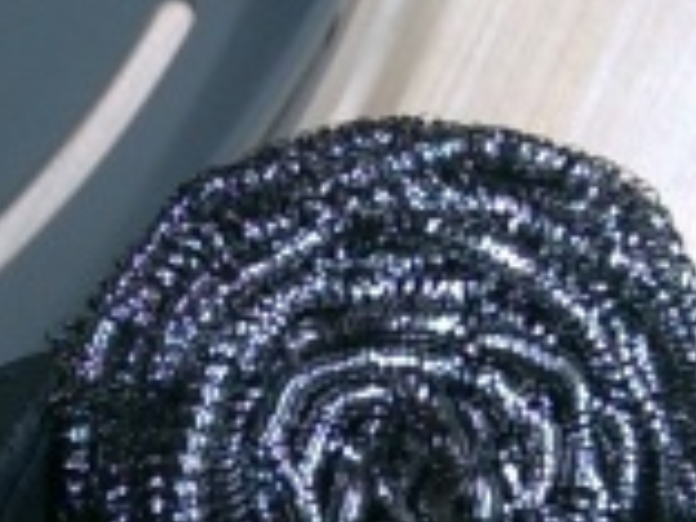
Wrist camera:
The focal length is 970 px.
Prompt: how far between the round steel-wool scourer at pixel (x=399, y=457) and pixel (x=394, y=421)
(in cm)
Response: 0.2

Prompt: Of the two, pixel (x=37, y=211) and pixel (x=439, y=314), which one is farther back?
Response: pixel (x=37, y=211)

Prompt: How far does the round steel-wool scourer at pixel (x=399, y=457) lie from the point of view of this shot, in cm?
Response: 6.3

